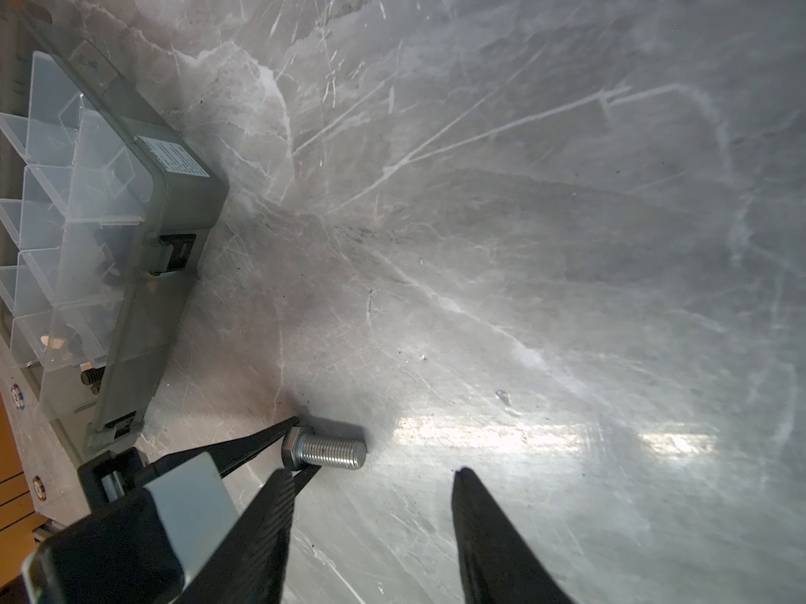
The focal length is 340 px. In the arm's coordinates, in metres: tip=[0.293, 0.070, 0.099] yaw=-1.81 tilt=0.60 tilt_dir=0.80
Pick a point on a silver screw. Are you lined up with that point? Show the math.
Silver screw: pixel (331, 451)
Spot straight below the gripper: (457, 372)
Offset right in the image ≈ -0.070 m
Offset up in the image ≈ -0.057 m
Image right, in the arm's axes = (cos(yaw), sin(yaw)) = (cos(-1.81), sin(-1.81)) = (-0.237, -0.972)
Image up, in the arm's axes = (-sin(yaw), cos(yaw)) = (0.972, -0.237)
Move = offset right * image right + offset up * image up = -0.070 * (-0.237, -0.972) + (-0.057) * (0.972, -0.237) = (-0.039, 0.082) m
Goal = tip + move = (0.293, 0.070) + (-0.039, 0.082) = (0.254, 0.152) m
Distance to move = sqrt((-0.039)^2 + 0.082^2) = 0.091 m
Lined up (within 0.02 m)? 0.091 >= 0.02, so no
